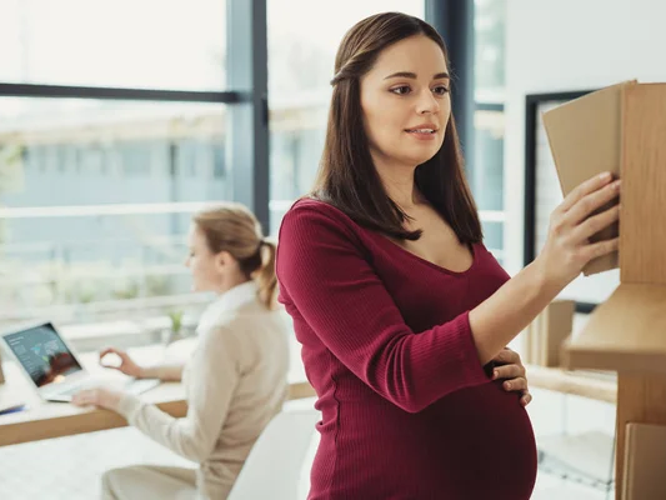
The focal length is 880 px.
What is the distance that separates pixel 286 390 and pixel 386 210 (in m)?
1.24

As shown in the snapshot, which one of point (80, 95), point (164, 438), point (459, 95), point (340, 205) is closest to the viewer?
point (340, 205)

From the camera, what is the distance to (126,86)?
3185mm

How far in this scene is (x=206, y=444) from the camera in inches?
87.2

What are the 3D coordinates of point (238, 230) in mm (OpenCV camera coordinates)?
(-269, -55, 2480)

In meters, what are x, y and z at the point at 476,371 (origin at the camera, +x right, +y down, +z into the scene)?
(0.17, 0.14, 1.04)

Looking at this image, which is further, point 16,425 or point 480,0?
point 480,0

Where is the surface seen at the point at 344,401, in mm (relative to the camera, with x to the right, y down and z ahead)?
(16, 212, 1225)

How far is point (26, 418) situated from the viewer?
7.56ft

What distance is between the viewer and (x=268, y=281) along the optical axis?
2399 mm

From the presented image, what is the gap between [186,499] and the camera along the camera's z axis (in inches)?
92.0

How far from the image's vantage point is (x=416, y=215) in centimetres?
142

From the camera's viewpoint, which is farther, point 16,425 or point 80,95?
point 80,95

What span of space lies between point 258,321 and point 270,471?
0.46 m

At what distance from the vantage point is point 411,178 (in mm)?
1431

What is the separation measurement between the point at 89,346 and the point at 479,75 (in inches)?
82.5

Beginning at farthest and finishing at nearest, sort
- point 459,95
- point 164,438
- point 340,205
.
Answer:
point 459,95 → point 164,438 → point 340,205

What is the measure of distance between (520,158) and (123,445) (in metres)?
1.99

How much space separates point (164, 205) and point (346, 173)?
93.4 inches

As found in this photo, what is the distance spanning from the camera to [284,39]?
3.53 meters

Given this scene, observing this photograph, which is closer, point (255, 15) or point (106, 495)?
point (106, 495)

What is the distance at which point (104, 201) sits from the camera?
3.52 metres

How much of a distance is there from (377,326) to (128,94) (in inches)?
90.8
